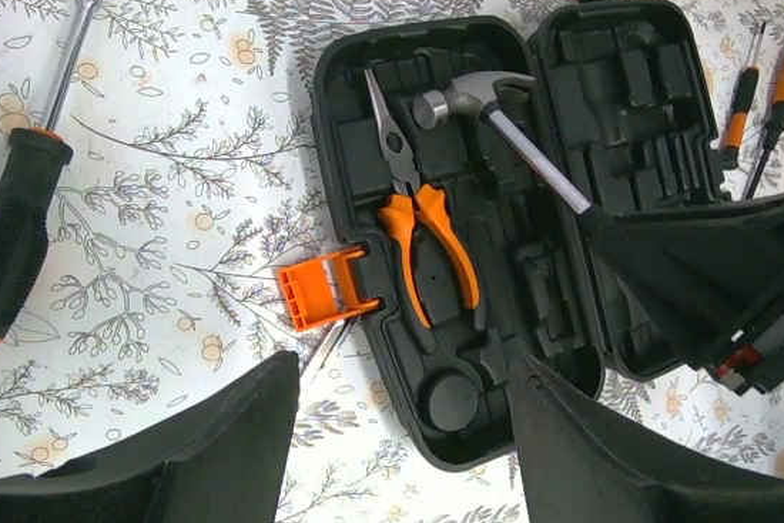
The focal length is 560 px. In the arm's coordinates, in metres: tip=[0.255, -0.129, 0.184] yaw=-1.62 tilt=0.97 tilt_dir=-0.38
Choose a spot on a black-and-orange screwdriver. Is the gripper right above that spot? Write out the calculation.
Black-and-orange screwdriver: at (2, 247)
Spot straight below the gripper: (273, 334)
Gap right in the picture ≈ -0.119 m
Gap up in the picture ≈ 0.040 m
Picture right, in the arm's axes = (cos(yaw), sin(yaw)) = (cos(-1.62), sin(-1.62)) = (-0.049, -0.999)
Picture up, in the arm's axes = (-sin(yaw), cos(yaw)) = (0.999, -0.049)
Move = gap right × picture right + gap up × picture up = -0.119 × (-0.049, -0.999) + 0.040 × (0.999, -0.049) = (0.046, 0.117) m
Target = tip + move = (0.255, -0.129) + (0.046, 0.117) = (0.301, -0.012) m
Length of the move = √(0.046² + 0.117²) = 0.126 m
Lined up (within 0.02 m)? 0.126 ≥ 0.02, so no
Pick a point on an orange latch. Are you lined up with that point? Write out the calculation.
Orange latch: at (312, 301)
Spot straight below the gripper: (273, 334)
Gap right in the picture ≈ 0.019 m
Gap up in the picture ≈ 0.018 m
Picture right, in the arm's axes = (cos(yaw), sin(yaw)) = (cos(-1.62), sin(-1.62)) = (-0.049, -0.999)
Picture up, in the arm's axes = (-sin(yaw), cos(yaw)) = (0.999, -0.049)
Move = gap right × picture right + gap up × picture up = 0.019 × (-0.049, -0.999) + 0.018 × (0.999, -0.049) = (0.017, -0.020) m
Target = tip + move = (0.255, -0.129) + (0.017, -0.020) = (0.272, -0.149) m
Length of the move = √(0.017² + (-0.020)²) = 0.026 m
Lined up (within 0.02 m)? 0.026 ≥ 0.02, so no
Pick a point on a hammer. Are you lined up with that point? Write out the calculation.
Hammer: at (471, 97)
Spot straight below the gripper: (273, 334)
Gap right in the picture ≈ 0.103 m
Gap up in the picture ≈ 0.134 m
Picture right, in the arm's axes = (cos(yaw), sin(yaw)) = (cos(-1.62), sin(-1.62)) = (-0.049, -0.999)
Picture up, in the arm's axes = (-sin(yaw), cos(yaw)) = (0.999, -0.049)
Move = gap right × picture right + gap up × picture up = 0.103 × (-0.049, -0.999) + 0.134 × (0.999, -0.049) = (0.129, -0.109) m
Target = tip + move = (0.255, -0.129) + (0.129, -0.109) = (0.384, -0.238) m
Length of the move = √(0.129² + (-0.109)²) = 0.169 m
Lined up (within 0.02 m)? 0.169 ≥ 0.02, so no
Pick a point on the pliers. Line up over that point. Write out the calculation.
Pliers: at (416, 201)
Spot straight below the gripper: (273, 334)
Gap right in the picture ≈ 0.074 m
Gap up in the picture ≈ 0.075 m
Picture right, in the arm's axes = (cos(yaw), sin(yaw)) = (cos(-1.62), sin(-1.62)) = (-0.049, -0.999)
Picture up, in the arm's axes = (-sin(yaw), cos(yaw)) = (0.999, -0.049)
Move = gap right × picture right + gap up × picture up = 0.074 × (-0.049, -0.999) + 0.075 × (0.999, -0.049) = (0.071, -0.078) m
Target = tip + move = (0.255, -0.129) + (0.071, -0.078) = (0.326, -0.207) m
Length of the move = √(0.071² + (-0.078)²) = 0.105 m
Lined up before moving (within 0.02 m)? 0.105 ≥ 0.02, so no
